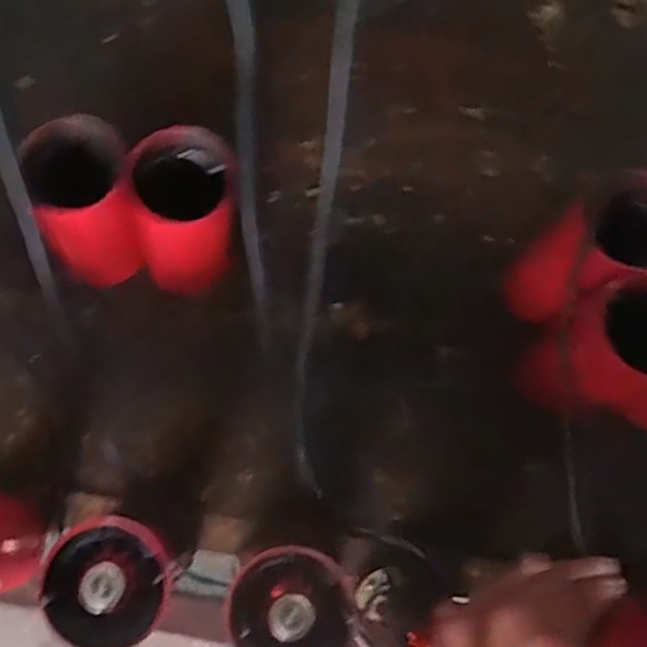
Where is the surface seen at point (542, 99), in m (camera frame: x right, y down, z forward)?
(0.218, -0.227, 0.755)

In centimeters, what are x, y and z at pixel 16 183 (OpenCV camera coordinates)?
(-21.1, -9.6, 46.2)

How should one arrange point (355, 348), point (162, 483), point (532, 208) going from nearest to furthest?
point (162, 483), point (355, 348), point (532, 208)

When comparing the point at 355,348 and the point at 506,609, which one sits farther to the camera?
the point at 355,348

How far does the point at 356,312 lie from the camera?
66.1cm

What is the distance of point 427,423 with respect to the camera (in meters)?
0.64

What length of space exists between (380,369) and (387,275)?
0.09m

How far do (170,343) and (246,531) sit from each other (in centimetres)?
17.9

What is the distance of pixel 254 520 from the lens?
0.59m

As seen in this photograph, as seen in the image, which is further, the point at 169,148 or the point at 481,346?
the point at 481,346

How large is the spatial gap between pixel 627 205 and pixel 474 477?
24.9cm

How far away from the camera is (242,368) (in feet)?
2.06

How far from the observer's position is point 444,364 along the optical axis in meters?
0.66

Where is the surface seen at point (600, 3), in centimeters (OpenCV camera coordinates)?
(29.4, -34.5, 81.3)

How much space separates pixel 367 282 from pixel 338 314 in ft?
0.14

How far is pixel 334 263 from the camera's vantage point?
66.3 cm

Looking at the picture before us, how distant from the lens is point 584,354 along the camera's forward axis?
1.795 ft

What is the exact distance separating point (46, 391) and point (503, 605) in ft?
1.32

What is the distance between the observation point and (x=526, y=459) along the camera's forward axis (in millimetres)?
628

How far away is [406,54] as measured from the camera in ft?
2.63

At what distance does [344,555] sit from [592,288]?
28.4 centimetres

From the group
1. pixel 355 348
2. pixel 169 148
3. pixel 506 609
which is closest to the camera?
pixel 506 609

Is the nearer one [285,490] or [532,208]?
[285,490]
